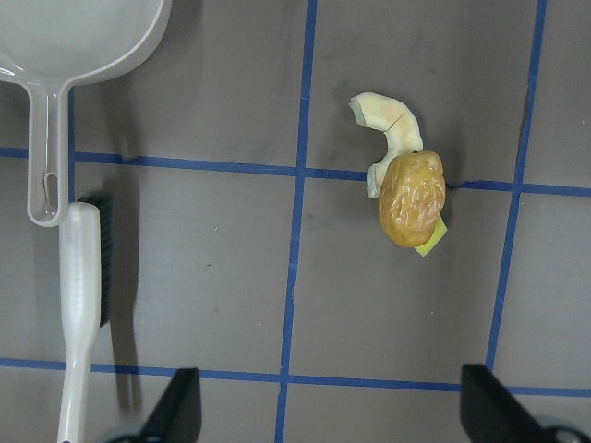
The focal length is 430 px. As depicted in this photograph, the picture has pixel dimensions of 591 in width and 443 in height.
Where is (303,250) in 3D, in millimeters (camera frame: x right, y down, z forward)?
(7, 30, 468)

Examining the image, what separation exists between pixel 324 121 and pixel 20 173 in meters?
0.323

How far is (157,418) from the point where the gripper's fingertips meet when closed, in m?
0.068

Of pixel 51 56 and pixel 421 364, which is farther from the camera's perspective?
pixel 421 364

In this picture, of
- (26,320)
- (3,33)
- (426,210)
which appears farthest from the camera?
(26,320)

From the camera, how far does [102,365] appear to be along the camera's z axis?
483 mm

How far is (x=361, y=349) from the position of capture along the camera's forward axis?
0.488m

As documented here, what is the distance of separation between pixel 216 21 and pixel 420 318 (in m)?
0.385

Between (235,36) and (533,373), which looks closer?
(235,36)

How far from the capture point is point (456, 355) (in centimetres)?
49.3

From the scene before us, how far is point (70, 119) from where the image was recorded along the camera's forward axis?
44.1 cm

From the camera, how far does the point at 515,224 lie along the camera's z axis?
471 millimetres

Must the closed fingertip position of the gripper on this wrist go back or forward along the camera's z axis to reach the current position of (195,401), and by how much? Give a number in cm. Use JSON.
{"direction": "back", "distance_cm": 2.1}

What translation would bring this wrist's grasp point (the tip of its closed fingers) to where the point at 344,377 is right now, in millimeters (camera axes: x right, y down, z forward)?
(43, 120, 333)

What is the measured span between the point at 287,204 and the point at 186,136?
127 mm

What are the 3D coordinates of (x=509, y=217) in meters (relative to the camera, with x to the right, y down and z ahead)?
(0.233, -0.006, 0.469)

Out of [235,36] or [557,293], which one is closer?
[235,36]

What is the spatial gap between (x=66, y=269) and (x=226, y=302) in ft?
0.533

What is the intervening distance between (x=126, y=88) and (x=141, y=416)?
1.201 feet

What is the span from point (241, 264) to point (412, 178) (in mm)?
203

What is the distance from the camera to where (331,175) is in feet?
1.500

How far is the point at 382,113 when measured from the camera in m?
0.423

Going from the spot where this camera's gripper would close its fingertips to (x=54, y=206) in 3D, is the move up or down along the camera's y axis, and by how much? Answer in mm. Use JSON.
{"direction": "up", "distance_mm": 72}

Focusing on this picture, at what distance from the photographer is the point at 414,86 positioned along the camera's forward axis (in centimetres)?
44.5

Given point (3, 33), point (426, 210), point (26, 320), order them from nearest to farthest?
point (426, 210), point (3, 33), point (26, 320)

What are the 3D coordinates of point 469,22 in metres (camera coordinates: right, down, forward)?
(0.176, -0.205, 0.437)

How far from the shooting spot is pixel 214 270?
46.9cm
